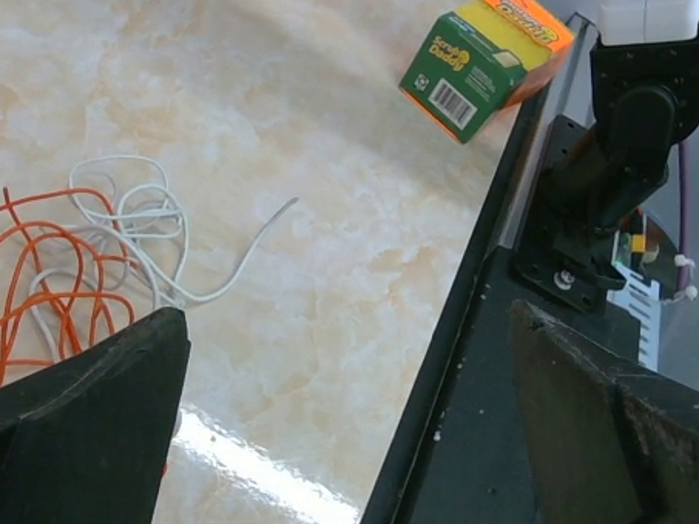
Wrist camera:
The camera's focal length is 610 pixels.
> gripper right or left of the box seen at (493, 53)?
left
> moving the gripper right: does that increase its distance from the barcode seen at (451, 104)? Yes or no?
no
